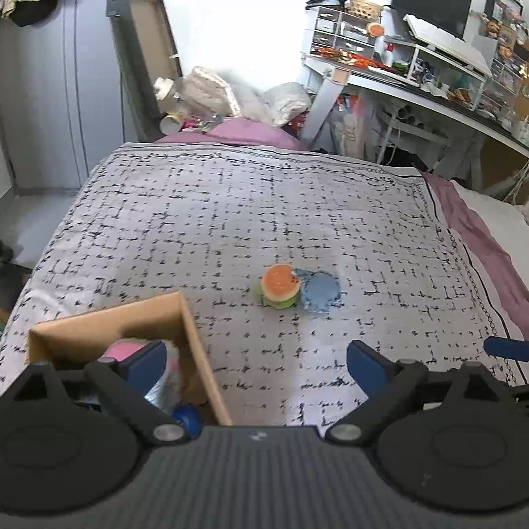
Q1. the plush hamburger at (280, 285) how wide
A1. Approx. 49mm.

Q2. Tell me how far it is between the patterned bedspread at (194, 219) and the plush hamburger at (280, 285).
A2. Approx. 203mm.

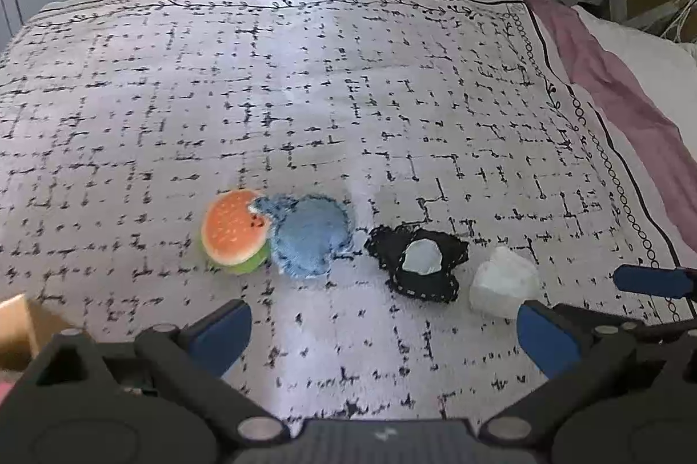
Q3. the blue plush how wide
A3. Approx. 57mm.

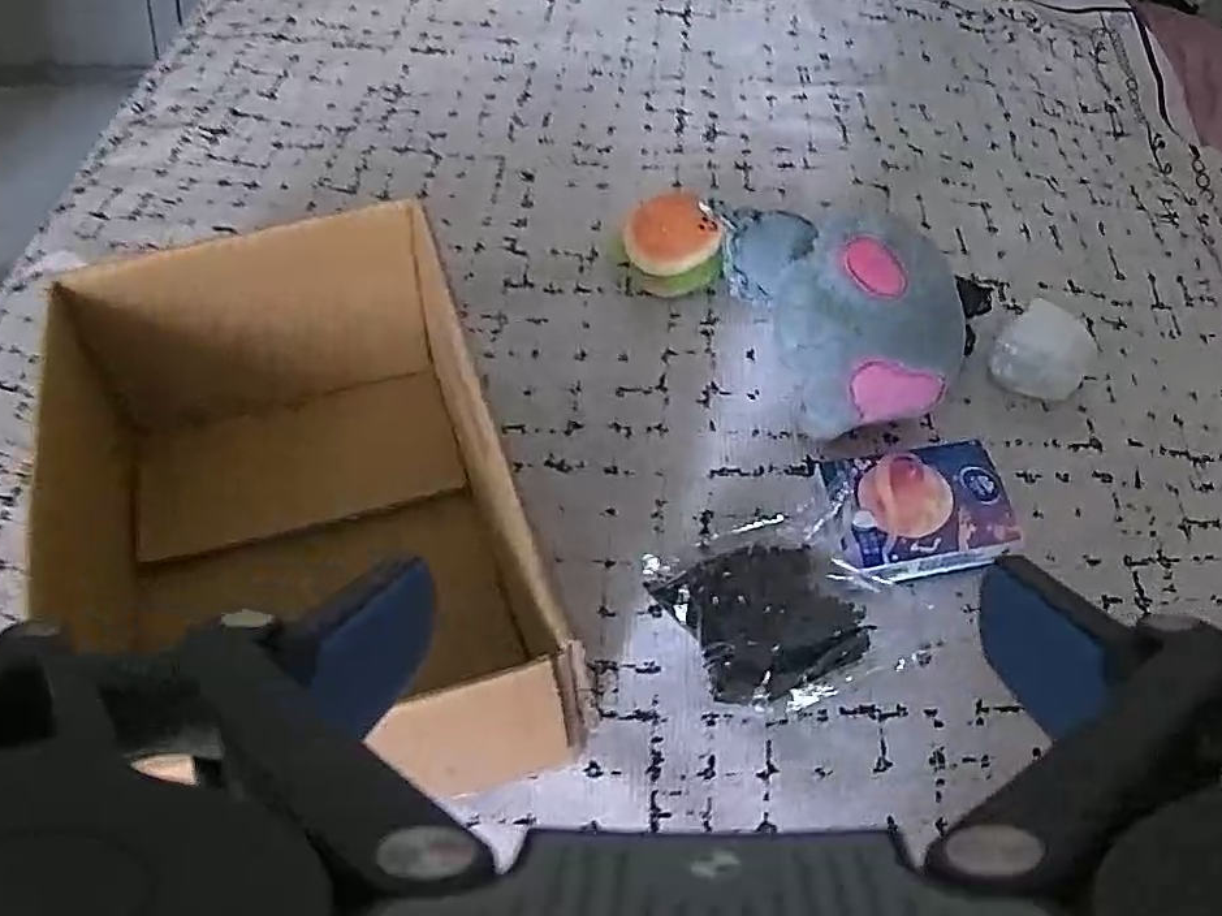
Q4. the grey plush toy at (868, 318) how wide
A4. Approx. 76mm.

